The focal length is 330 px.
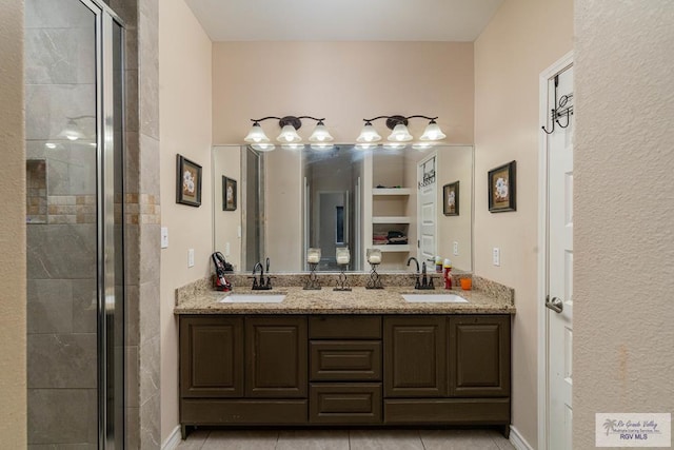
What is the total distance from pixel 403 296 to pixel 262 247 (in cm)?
124

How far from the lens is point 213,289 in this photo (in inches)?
103

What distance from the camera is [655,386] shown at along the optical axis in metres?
0.54

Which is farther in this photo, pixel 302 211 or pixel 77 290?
pixel 302 211

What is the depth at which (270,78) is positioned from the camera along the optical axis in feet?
8.89

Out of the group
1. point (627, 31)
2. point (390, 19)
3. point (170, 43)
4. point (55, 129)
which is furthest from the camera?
point (390, 19)

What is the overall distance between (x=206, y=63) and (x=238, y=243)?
1476 millimetres

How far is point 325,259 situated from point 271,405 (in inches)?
46.0

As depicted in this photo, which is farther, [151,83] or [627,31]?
[151,83]

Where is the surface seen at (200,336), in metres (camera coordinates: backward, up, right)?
(-2.13, -0.73, -0.89)

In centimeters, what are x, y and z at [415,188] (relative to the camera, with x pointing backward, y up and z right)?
(-281, 32, 68)

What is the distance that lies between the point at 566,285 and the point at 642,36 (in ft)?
4.80

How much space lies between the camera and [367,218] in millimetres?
2828

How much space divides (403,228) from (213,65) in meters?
2.10

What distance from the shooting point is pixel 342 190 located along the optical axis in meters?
2.82

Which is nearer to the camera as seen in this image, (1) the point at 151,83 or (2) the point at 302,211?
(1) the point at 151,83

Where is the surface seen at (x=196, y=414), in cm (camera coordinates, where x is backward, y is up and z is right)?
(-213, -124, -92)

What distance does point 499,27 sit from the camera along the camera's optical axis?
2283 millimetres

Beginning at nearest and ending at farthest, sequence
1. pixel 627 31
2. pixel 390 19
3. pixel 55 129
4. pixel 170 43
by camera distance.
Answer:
pixel 627 31, pixel 55 129, pixel 170 43, pixel 390 19

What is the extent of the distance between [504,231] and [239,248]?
2075 millimetres

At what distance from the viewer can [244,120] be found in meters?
2.73

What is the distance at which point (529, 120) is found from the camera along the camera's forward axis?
194 cm

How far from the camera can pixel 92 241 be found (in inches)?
64.3
